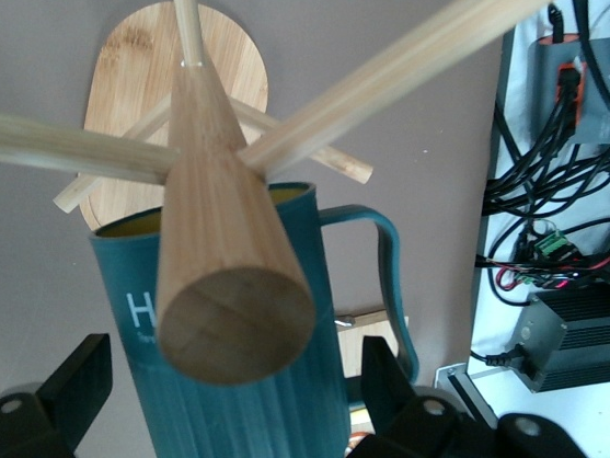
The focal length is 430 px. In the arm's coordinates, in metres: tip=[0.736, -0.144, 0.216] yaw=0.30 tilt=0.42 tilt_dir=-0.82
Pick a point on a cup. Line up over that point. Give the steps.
Cup: pixel (238, 414)
Going straight down, the gripper lands at: (199, 159)
Offset right in the picture ≈ -0.003 m
Offset up in the picture ≈ 0.017 m (measured in the arm's xy plane; from this camera angle, the point appears below the landing spot)
Picture right, in the arm's axes = (cos(yaw), sin(yaw)) = (cos(0.30), sin(0.30)) = (0.955, 0.296)
Picture up, in the arm's axes = (-sin(yaw), cos(yaw)) = (-0.296, 0.955)
Move = offset right · picture right + offset up · picture up = -0.003 · (0.955, 0.296) + 0.017 · (-0.296, 0.955) = (-0.008, 0.015) m
New position = tip + move = (0.736, -0.144) + (-0.008, 0.015) = (0.728, -0.129) m
Length of the move = √((-0.008)² + 0.015²) = 0.017 m
Already lined up (within 0.02 m)? 0.017 < 0.02, so yes
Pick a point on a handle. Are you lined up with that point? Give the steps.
Handle: pixel (391, 273)
Going straight down, the gripper lands at: (199, 159)
Offset right in the picture ≈ 0.069 m
Offset up in the picture ≈ 0.020 m (measured in the arm's xy plane; from this camera angle, the point appears below the landing spot)
Picture right, in the arm's axes = (cos(yaw), sin(yaw)) = (cos(0.30), sin(0.30)) = (0.955, 0.296)
Picture up, in the arm's axes = (-sin(yaw), cos(yaw)) = (-0.296, 0.955)
Move = offset right · picture right + offset up · picture up = 0.069 · (0.955, 0.296) + 0.020 · (-0.296, 0.955) = (0.060, 0.040) m
New position = tip + move = (0.736, -0.144) + (0.060, 0.040) = (0.796, -0.104) m
Length of the move = √(0.060² + 0.040²) = 0.072 m
Lined up (within 0.02 m)? 0.072 ≥ 0.02, so no
